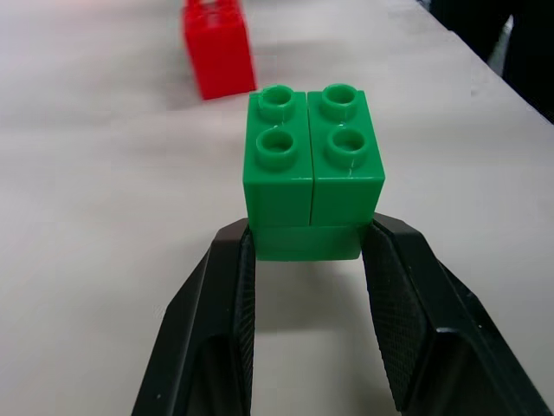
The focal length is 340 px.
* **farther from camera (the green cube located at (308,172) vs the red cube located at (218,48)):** red cube
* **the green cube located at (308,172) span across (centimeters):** 3
